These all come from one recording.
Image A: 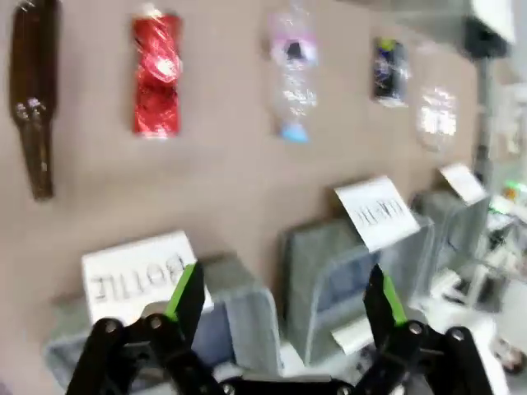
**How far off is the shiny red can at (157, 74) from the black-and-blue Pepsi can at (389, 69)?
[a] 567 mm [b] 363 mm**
b

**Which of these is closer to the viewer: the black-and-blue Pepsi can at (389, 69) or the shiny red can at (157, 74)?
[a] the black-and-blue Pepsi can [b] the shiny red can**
b

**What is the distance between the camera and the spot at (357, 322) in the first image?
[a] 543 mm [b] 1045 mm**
a

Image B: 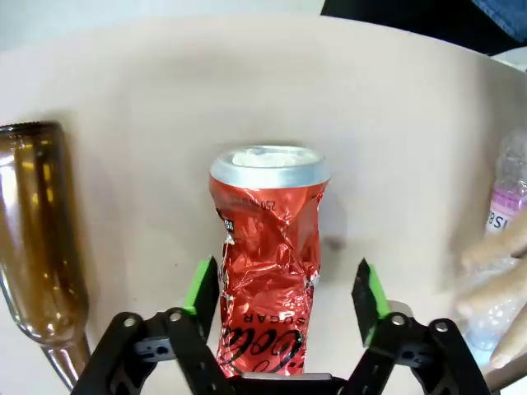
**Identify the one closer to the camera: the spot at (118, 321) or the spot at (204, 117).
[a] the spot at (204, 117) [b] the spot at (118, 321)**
b

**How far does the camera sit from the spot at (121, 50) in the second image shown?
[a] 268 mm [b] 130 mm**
b

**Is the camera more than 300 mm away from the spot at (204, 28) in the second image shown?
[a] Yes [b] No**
b

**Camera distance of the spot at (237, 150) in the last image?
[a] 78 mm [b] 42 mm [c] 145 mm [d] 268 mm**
c

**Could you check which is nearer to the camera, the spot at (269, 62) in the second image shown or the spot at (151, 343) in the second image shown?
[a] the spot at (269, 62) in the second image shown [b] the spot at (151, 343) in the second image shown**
b

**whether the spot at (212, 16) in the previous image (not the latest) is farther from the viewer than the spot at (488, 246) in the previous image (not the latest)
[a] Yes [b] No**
b

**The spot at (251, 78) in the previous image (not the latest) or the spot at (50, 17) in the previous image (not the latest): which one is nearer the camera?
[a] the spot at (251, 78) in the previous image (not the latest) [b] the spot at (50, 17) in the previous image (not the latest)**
b

